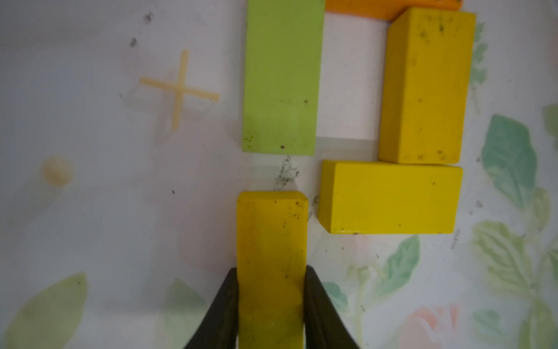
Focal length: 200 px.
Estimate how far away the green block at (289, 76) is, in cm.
8.0
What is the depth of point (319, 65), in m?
0.077
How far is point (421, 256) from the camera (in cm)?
10.9
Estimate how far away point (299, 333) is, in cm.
6.1
